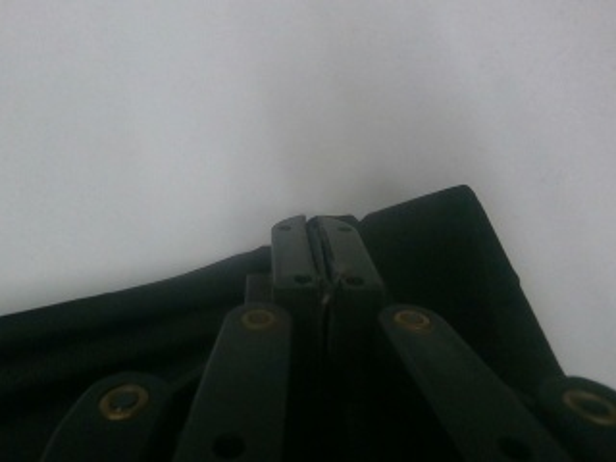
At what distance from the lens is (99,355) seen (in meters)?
0.078

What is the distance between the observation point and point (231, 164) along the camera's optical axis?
111mm

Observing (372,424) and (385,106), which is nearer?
(372,424)

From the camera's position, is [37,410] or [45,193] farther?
[45,193]

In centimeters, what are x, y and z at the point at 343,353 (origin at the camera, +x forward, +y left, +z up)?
(7.8, -0.6, -2.2)

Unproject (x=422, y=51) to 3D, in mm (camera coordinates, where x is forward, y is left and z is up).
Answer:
(126, -33, 53)

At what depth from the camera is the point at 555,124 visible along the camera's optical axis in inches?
5.05

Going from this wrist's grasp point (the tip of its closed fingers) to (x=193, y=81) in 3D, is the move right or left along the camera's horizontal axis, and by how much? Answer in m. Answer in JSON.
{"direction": "left", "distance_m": 0.030}

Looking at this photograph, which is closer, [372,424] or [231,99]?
[372,424]

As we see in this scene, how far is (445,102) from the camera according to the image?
12.4 centimetres

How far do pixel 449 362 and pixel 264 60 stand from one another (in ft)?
0.304

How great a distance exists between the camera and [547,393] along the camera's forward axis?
0.064 m

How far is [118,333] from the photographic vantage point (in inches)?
3.14

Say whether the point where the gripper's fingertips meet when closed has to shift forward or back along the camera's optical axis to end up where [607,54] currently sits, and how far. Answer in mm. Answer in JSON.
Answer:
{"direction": "forward", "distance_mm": 23}

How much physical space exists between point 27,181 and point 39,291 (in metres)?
0.039

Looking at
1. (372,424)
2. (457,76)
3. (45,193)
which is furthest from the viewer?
(457,76)

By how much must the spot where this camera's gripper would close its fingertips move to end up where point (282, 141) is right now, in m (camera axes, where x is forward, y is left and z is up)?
(0.001, 0.005, 0.031)

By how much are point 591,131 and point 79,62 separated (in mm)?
148

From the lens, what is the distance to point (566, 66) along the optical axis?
13.3cm

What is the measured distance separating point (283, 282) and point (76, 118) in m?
0.076

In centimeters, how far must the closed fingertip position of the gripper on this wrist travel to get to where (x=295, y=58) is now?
5.6

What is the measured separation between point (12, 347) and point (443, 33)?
0.138 meters

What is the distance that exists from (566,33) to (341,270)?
0.370 feet

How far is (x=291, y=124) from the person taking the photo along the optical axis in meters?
0.115

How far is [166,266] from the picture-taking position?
0.086 m

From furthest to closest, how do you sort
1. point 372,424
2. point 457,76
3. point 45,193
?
point 457,76 → point 45,193 → point 372,424

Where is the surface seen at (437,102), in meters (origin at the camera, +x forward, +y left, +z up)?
(0.123, -0.037, 0.037)
